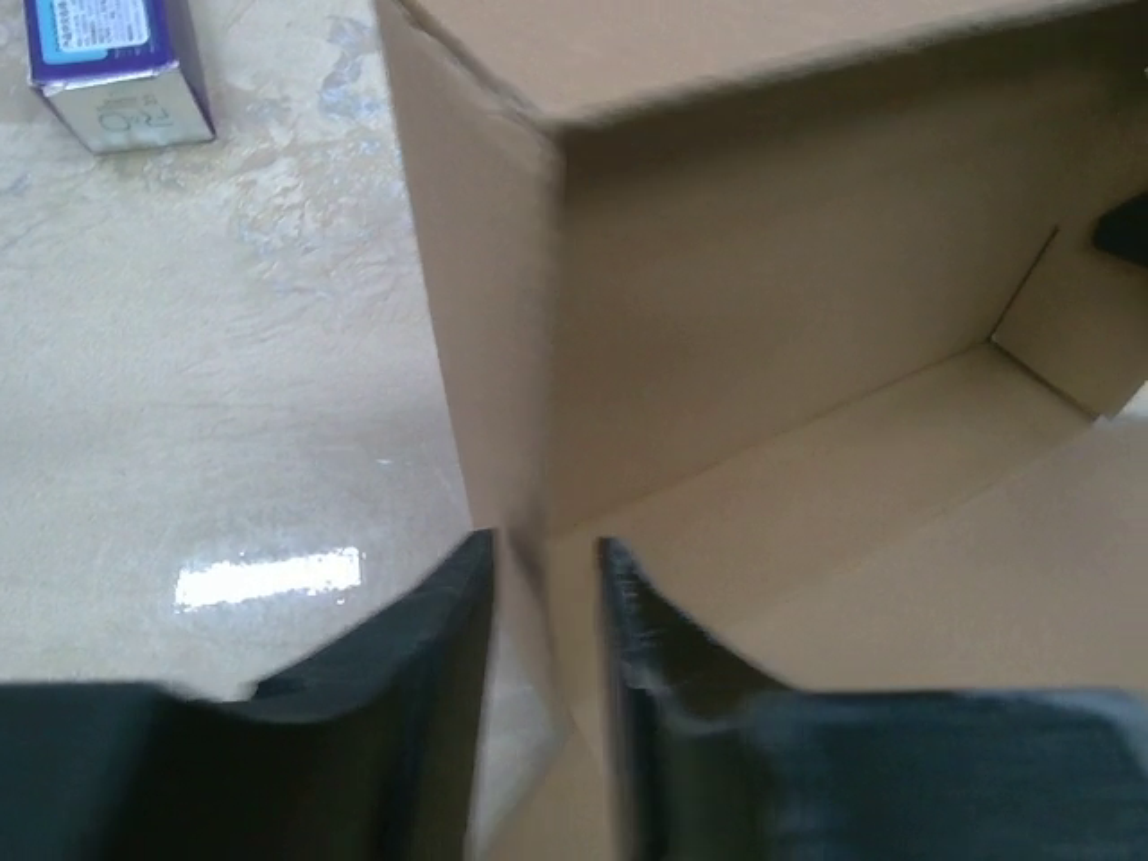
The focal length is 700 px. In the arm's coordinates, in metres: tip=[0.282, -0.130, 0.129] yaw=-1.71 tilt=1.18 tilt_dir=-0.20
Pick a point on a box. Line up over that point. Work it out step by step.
Box: at (113, 63)
Going straight down, the gripper lands at: (517, 606)
Offset right in the picture ≈ -0.155 m
Offset up in the picture ≈ 0.187 m
Picture right, in the arm's axes = (cos(yaw), sin(yaw)) = (cos(-1.71), sin(-1.71)) = (-0.139, -0.990)
Picture up, in the arm's axes = (-sin(yaw), cos(yaw)) = (0.990, -0.139)
Move = offset right * picture right + offset up * picture up = -0.155 * (-0.139, -0.990) + 0.187 * (0.990, -0.139) = (0.207, 0.127) m
Target = tip + move = (0.282, -0.130) + (0.207, 0.127) = (0.489, -0.003) m
Distance to move = sqrt(0.207^2 + 0.127^2) = 0.243 m
Lined up before moving (within 0.02 m)? 0.243 >= 0.02, so no
